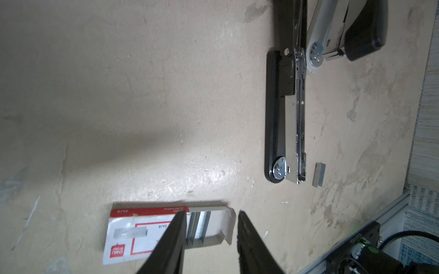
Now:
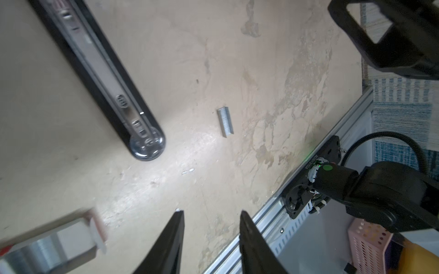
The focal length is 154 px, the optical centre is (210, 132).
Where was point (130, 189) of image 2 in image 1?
[253, 199]
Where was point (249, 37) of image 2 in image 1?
[349, 120]
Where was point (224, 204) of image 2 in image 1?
[292, 244]
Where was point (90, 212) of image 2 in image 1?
[228, 205]
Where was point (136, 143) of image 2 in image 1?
[279, 167]
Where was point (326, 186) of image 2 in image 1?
[373, 269]
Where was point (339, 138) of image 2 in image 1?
[380, 226]
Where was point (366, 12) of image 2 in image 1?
[417, 129]
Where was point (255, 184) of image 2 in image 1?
[315, 237]
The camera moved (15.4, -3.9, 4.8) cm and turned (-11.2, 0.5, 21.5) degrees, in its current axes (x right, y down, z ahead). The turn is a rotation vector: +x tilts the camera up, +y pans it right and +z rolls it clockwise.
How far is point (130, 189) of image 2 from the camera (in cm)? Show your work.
Match in image 1: (253, 199)
Lens distortion: small
Corrected for the turn = (253, 199) rotated by (11.2, -0.5, -21.5) degrees = (264, 148)
Disparity in x = 264 - 130 = 134 px
Pixels from centre = 264 - 210 = 54 px
Depth = (focal length * move right - pixels from centre * move ahead) / disparity = (154 * 15.4 - 54 * 4.8) / 134 = (2371.6 - 259.2) / 134 = 2112.4 / 134 = 15.8 cm
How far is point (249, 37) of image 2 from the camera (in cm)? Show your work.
Match in image 1: (349, 120)
Lens distortion: small, but non-square pixels can throw off triangulation
Depth ≈ 20.3 cm
